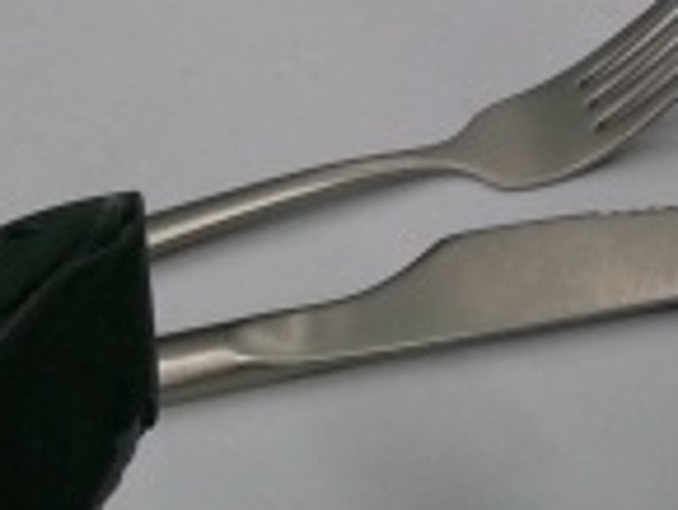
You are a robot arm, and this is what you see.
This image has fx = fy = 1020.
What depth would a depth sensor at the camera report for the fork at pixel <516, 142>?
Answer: ~182 mm.
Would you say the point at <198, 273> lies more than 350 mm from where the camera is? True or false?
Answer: False.
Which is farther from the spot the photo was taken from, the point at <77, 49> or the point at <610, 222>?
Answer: The point at <77, 49>.
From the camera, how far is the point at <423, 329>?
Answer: ~164 mm.
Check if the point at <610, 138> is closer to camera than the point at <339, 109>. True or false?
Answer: True.
